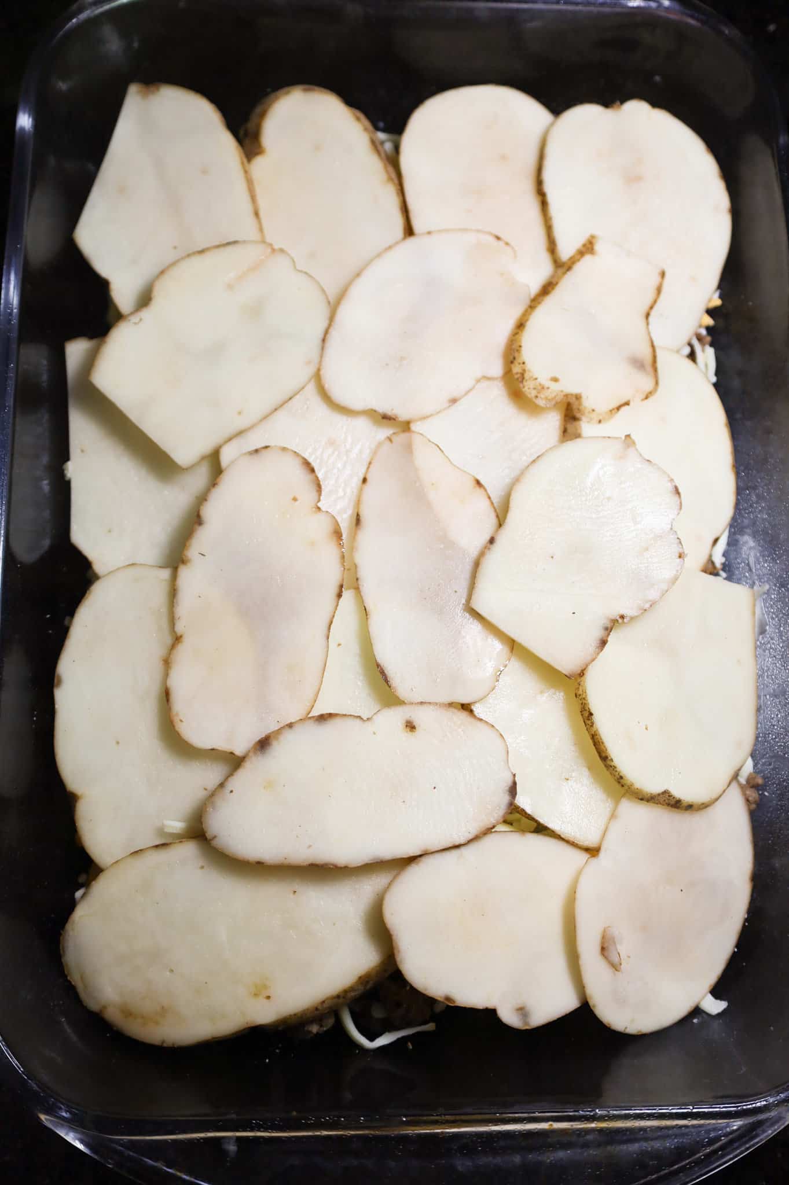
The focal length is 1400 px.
nearer of the potato slice with brown edge at (223, 944) and the point at (72, 98) = potato slice with brown edge at (223, 944)
measured depth of the point at (265, 215) (centimetres) = 48.8
the point at (312, 85) depth estimate (centimetres) = 50.9
estimated depth of the point at (602, 144) (centimetres) = 49.9
est. distance the potato slice with brown edge at (223, 944) to the point at (265, 215) (centimetres) = 24.6
the point at (602, 144) to the point at (72, 98) straight line (centimetres) = 18.7
